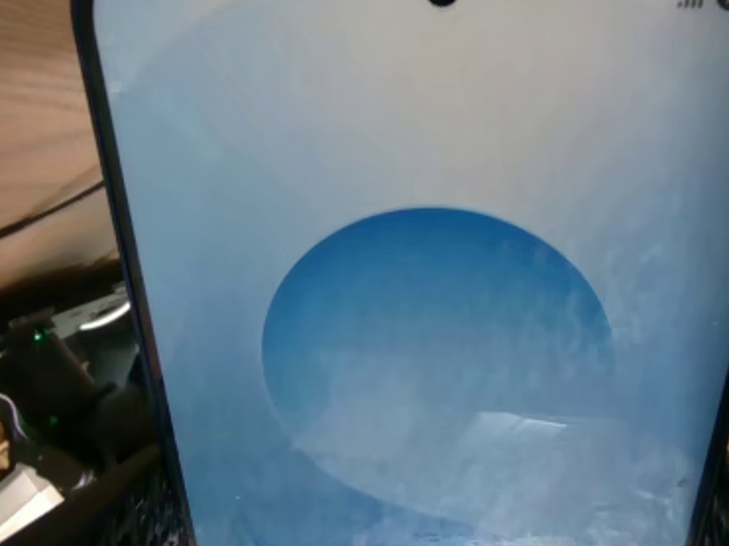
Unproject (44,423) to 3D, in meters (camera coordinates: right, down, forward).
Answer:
(-0.229, 0.109, 0.495)

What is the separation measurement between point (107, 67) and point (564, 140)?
4.7 cm

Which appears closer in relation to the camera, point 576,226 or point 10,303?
point 576,226

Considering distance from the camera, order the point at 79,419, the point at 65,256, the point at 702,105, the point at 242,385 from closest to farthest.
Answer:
the point at 702,105 → the point at 242,385 → the point at 79,419 → the point at 65,256

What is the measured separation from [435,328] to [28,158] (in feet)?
1.119

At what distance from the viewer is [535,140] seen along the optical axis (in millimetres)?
64

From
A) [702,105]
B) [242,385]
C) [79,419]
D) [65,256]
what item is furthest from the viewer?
[65,256]

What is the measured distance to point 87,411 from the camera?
0.500 metres

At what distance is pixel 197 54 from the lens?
2.59 inches

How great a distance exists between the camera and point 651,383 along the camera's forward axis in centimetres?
7.3

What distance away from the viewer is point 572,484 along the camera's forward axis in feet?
0.263

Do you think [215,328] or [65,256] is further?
[65,256]

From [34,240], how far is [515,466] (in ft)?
1.475

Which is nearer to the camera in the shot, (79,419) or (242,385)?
(242,385)

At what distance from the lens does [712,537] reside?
82mm

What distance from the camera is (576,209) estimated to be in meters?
0.066

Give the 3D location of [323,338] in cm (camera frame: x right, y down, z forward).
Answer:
(-0.5, 0.8, 7.6)

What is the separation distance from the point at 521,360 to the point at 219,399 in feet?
0.122

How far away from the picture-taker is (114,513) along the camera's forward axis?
3.08 inches

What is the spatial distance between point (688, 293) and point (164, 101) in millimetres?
60

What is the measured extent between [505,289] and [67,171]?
38.3cm

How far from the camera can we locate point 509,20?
60 mm

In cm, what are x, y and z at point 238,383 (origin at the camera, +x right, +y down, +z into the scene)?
(-1.5, 1.3, 8.0)
